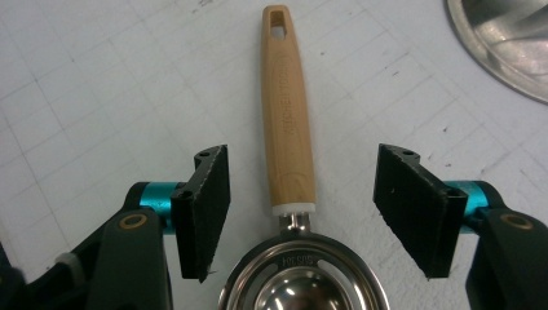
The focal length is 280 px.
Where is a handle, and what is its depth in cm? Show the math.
Position in the image: (287, 116)
Endpoints: (262, 112), (306, 108)
Apparent size = sqrt((306 - 262)^2 + (112 - 108)^2) = 44 px
True size: about 2.2 cm
Depth = focal length * true size / apparent size = 280 * 2.2 / 44 = 14.0 cm
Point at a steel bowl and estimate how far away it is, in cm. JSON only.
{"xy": [512, 39], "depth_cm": 16.4}
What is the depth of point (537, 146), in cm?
14.9
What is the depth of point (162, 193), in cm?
8.0
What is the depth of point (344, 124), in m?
0.155
